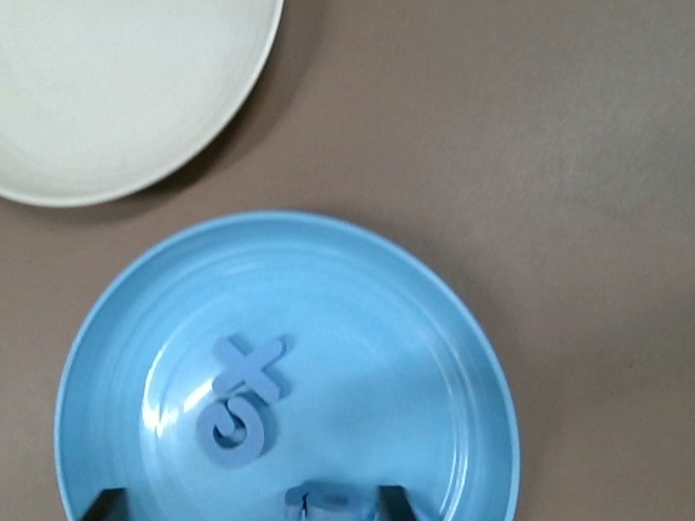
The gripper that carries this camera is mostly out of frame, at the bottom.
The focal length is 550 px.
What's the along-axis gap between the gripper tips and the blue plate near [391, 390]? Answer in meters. Roughly 0.069 meters.
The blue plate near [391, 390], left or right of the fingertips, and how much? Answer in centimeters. Probably 5.5 centimeters to the right.
